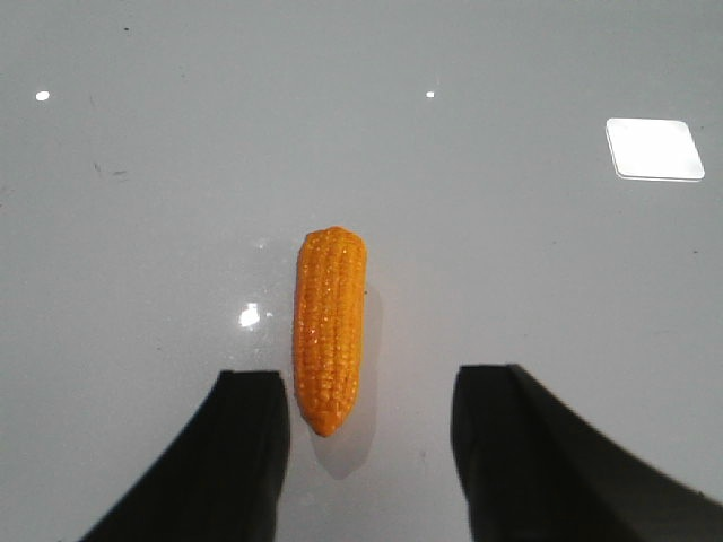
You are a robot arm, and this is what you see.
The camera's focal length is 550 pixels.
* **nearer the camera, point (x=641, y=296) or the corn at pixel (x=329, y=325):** corn at pixel (x=329, y=325)
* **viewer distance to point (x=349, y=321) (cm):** 33.5
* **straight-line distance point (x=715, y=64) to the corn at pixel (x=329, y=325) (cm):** 48.1
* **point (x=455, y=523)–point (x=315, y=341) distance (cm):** 12.4
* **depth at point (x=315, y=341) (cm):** 32.5
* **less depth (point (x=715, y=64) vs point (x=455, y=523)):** point (x=455, y=523)
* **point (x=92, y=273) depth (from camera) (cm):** 40.1
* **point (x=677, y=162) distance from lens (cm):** 46.4
